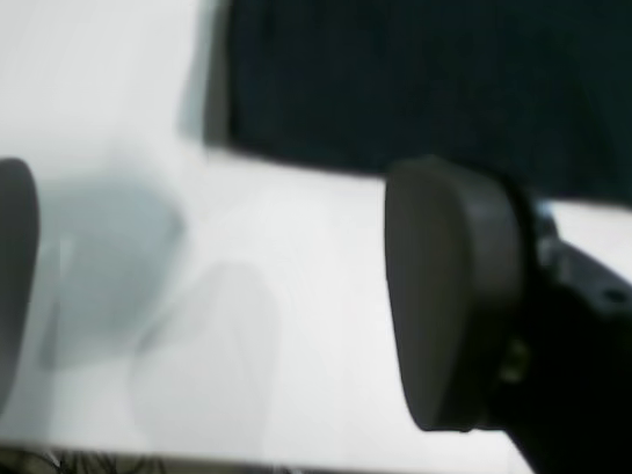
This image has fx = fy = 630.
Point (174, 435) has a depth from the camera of 14 cm.
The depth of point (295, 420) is 15 cm.
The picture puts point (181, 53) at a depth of 15 cm.
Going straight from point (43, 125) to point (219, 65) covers 5 cm.
